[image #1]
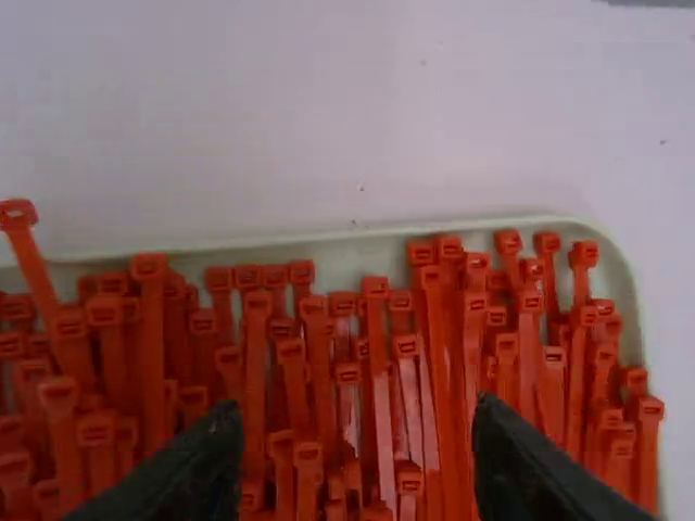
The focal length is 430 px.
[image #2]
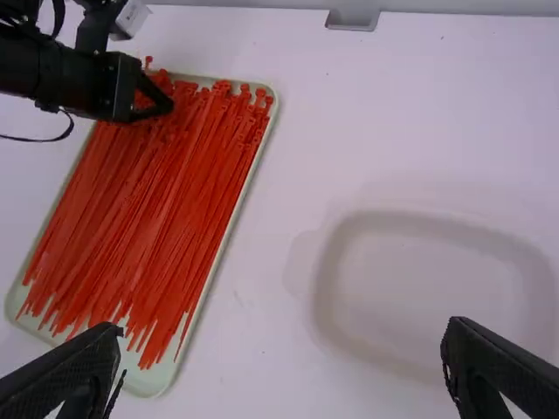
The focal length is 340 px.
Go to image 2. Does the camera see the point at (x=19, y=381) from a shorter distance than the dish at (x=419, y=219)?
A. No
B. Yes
B.
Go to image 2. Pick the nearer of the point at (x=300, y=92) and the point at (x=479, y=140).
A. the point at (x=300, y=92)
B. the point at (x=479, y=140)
B.
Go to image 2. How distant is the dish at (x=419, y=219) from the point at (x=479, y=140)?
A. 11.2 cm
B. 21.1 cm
A.
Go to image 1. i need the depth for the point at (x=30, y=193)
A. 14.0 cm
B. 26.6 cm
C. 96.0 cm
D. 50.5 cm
A.
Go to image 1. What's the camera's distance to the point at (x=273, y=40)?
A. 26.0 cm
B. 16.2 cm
B.
